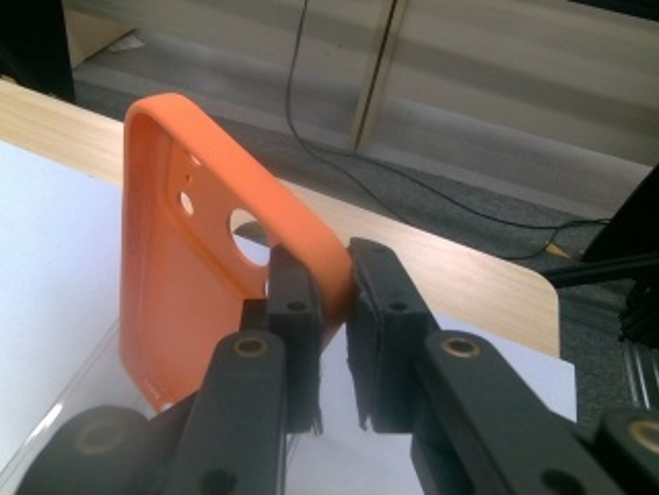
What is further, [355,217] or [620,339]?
[620,339]

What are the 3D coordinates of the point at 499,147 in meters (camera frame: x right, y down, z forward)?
(0.563, -0.334, 1.550)

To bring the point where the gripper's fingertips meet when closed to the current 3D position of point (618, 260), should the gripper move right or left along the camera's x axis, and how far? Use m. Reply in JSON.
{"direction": "right", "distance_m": 0.719}

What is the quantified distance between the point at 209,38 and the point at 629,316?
4.836 ft

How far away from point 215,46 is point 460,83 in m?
0.760

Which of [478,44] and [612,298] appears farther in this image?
[612,298]

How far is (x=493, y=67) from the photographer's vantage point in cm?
126.3

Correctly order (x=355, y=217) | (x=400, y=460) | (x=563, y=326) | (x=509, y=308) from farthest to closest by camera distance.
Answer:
(x=563, y=326)
(x=355, y=217)
(x=509, y=308)
(x=400, y=460)

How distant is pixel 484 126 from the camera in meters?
1.514

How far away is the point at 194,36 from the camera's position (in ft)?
4.541

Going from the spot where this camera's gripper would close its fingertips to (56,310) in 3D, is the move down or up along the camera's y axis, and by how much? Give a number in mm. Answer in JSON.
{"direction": "down", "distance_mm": 33}

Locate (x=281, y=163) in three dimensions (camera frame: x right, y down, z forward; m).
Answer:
(-0.169, -0.287, 1.531)

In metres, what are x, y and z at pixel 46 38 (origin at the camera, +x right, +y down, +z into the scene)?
(-0.798, -0.591, 1.181)

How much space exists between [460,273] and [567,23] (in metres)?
1.056

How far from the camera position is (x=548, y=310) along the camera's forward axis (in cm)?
38.7

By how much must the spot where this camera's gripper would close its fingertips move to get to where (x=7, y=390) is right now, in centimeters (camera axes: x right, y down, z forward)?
(-18.5, 7.5, 12.8)

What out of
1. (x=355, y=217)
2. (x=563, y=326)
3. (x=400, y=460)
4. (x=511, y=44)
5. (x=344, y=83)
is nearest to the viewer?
(x=400, y=460)

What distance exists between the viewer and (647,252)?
1.181 m

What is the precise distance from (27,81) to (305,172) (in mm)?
920

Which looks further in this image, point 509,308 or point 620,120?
point 620,120

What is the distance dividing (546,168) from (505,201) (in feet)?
0.534

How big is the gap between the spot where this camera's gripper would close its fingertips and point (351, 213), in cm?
31.2

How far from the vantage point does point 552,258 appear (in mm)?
1465

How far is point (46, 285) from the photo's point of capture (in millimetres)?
289

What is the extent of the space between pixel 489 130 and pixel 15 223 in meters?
1.472

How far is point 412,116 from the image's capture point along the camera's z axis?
5.050 ft

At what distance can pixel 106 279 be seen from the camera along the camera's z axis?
301 millimetres
